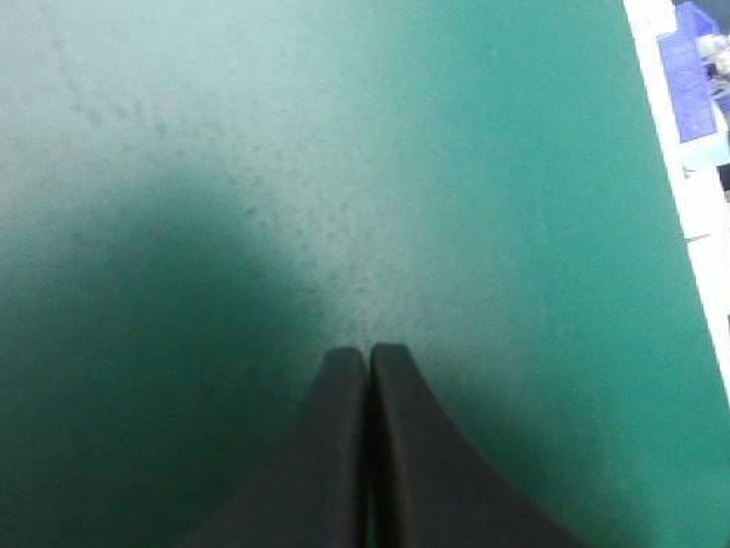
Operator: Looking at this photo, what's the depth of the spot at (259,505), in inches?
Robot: about 3.0 in
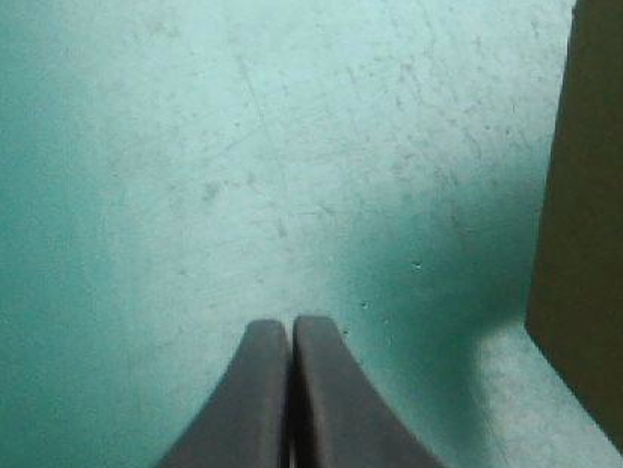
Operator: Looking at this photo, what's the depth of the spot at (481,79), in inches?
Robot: about 13.9 in
